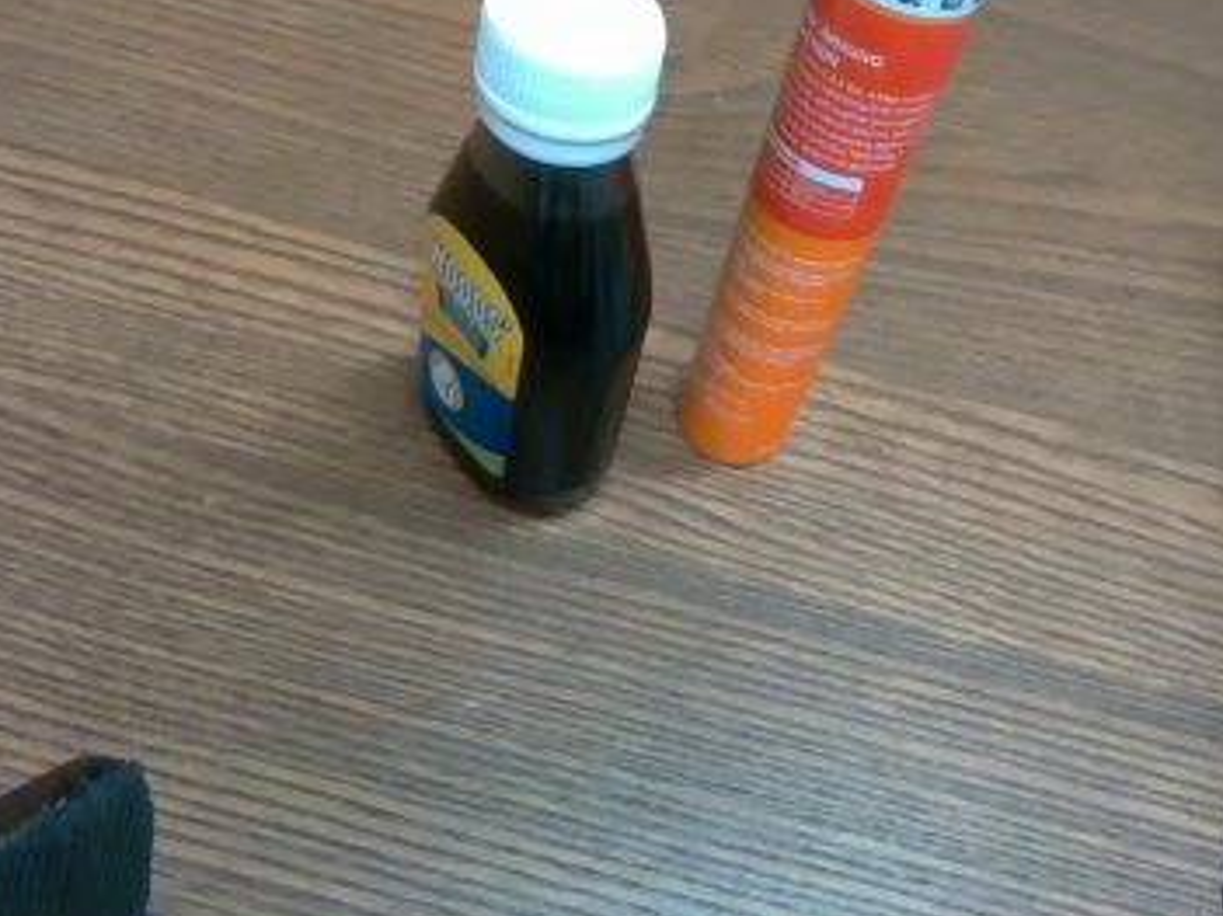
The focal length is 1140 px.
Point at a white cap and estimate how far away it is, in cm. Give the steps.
Location: (573, 60)
Opposite edges: (479, 60), (660, 60)
Size in the image = 660 - 479 = 181 px
Actual size ≈ 2.8 cm
Distance = focal length × actual size / size in the image = 1140 × 2.8 / 181 = 17.6 cm
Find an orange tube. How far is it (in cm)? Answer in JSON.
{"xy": [841, 144], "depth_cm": 19.9}
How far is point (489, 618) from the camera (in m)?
0.234
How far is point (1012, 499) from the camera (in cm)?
28.3
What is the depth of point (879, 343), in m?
0.309
